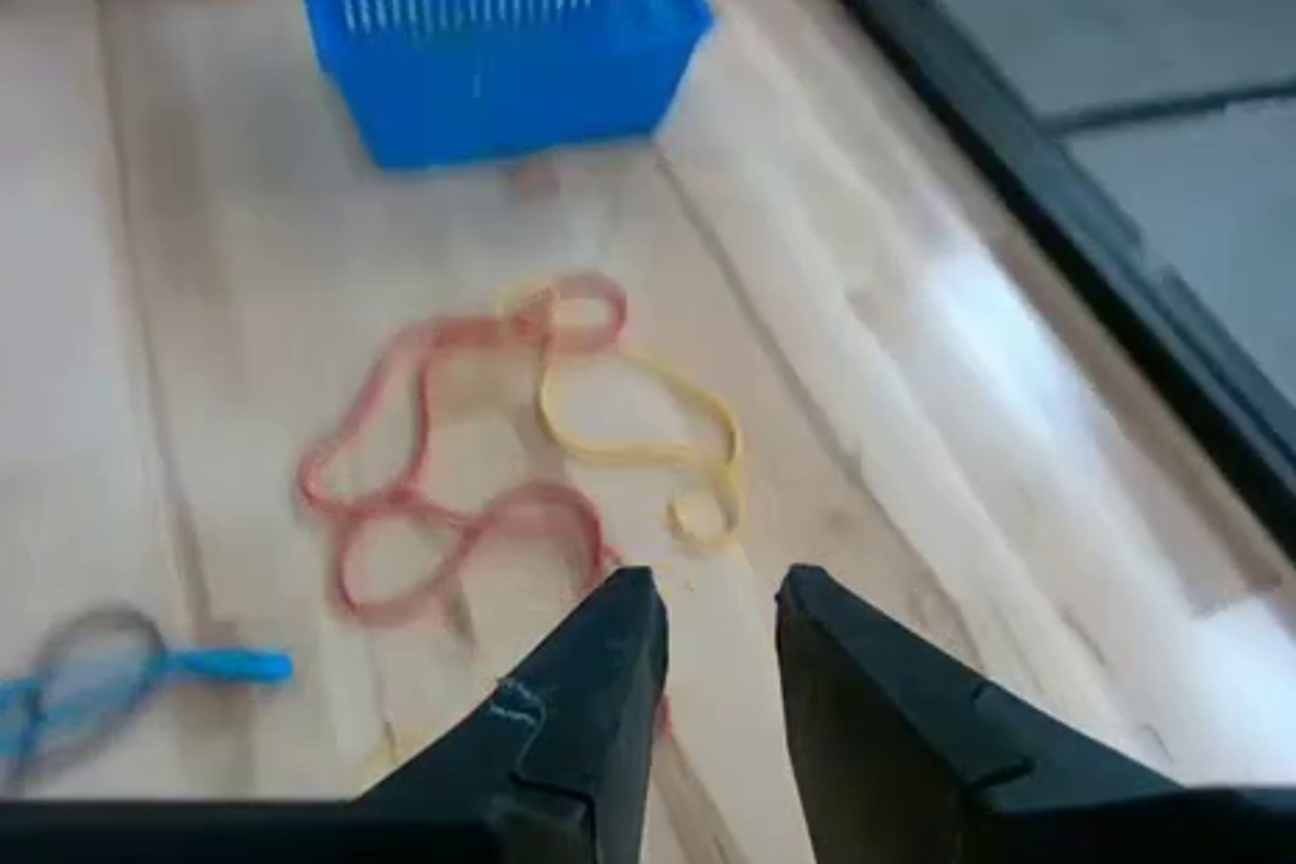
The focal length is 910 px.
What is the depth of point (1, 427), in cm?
28.9
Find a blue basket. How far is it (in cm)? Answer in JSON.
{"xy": [491, 59], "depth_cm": 33.6}
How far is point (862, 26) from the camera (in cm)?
46.3
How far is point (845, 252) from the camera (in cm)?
37.4
